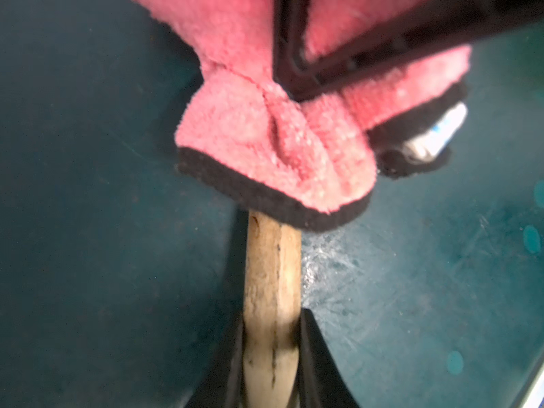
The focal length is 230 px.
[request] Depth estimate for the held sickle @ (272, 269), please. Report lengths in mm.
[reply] approx. 76 millimetres
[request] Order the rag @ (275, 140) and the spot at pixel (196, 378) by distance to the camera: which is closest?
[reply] the rag @ (275, 140)
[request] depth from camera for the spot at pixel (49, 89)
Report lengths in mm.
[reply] approx. 83 millimetres
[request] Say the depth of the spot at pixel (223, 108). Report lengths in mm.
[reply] approx. 65 millimetres
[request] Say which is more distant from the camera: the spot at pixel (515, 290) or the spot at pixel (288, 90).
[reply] the spot at pixel (515, 290)
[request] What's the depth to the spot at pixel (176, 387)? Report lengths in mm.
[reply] approx. 92 millimetres
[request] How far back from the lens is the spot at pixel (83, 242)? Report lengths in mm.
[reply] approx. 85 millimetres
